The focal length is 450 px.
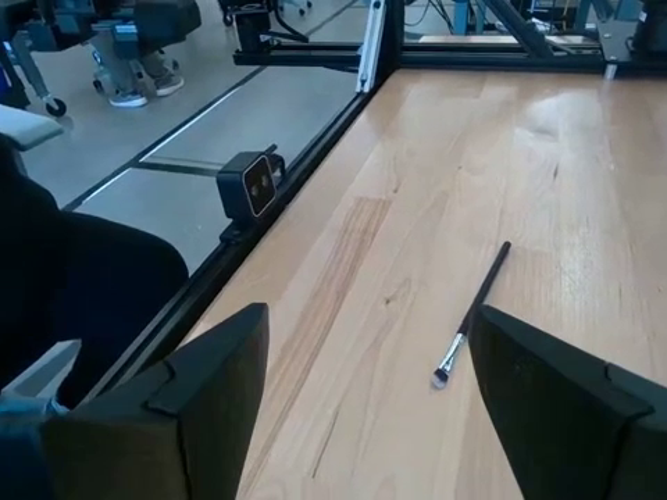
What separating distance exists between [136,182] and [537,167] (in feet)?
7.210

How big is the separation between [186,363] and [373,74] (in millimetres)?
637

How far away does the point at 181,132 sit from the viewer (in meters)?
2.725

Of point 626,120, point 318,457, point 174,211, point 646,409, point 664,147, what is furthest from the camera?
point 174,211

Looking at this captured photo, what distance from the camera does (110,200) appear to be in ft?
7.059

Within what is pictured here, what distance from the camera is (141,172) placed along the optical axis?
234.8 centimetres

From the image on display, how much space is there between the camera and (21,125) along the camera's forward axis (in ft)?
2.831

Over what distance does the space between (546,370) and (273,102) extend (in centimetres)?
310.9

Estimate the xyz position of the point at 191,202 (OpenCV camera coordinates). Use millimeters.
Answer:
(-651, -220, 2062)

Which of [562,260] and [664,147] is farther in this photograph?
[664,147]

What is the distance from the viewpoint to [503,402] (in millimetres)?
89

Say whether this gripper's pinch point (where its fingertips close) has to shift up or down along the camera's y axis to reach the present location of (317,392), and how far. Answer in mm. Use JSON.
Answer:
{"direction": "down", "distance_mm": 65}

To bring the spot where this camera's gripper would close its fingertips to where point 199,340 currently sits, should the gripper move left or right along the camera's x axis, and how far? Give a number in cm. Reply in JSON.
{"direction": "left", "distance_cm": 3.4}

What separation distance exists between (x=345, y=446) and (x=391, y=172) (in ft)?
0.950

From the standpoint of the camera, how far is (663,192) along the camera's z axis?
388 millimetres

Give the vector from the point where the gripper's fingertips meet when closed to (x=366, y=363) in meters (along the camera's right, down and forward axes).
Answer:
(0.010, 0.051, 0.167)

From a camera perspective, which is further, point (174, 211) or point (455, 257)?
point (174, 211)

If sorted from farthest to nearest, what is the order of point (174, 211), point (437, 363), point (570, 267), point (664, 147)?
point (174, 211) → point (664, 147) → point (570, 267) → point (437, 363)

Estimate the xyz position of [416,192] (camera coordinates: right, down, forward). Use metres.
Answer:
(0.077, -0.054, 0.424)

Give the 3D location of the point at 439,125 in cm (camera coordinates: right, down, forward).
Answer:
(12.5, -14.6, 53.0)

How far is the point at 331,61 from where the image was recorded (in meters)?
0.747

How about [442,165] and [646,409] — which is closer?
[646,409]

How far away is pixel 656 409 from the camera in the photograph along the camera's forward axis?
6.1 cm

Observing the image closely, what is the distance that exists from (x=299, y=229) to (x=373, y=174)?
0.366 feet

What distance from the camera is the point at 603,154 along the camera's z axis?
44.4 cm

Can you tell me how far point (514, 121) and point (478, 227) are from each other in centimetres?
21.7

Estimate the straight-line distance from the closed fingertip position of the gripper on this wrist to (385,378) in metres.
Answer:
0.170
